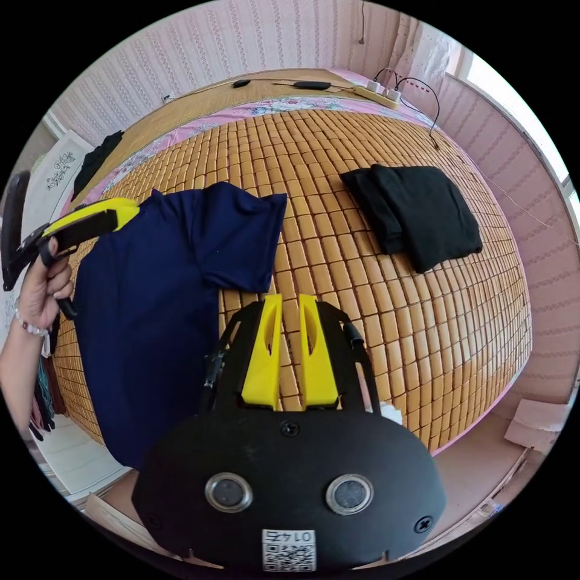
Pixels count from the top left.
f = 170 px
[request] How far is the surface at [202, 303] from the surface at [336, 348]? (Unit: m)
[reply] It's about 0.191 meters.
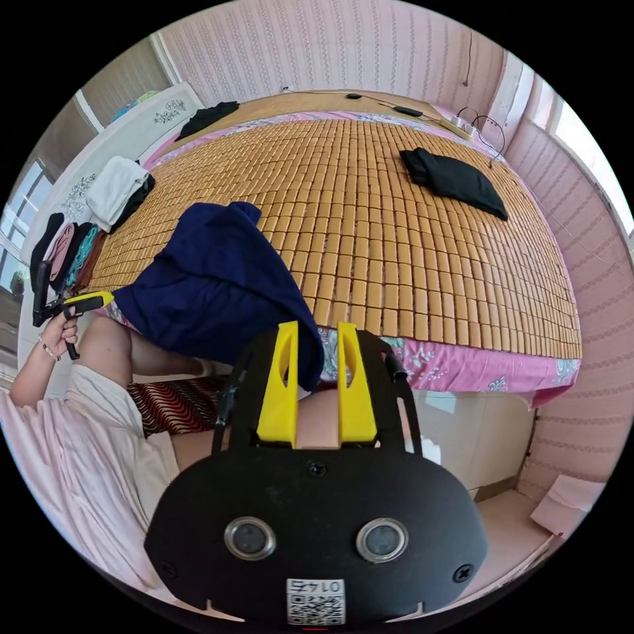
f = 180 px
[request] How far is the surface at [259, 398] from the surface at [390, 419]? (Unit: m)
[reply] It's about 0.052 meters.
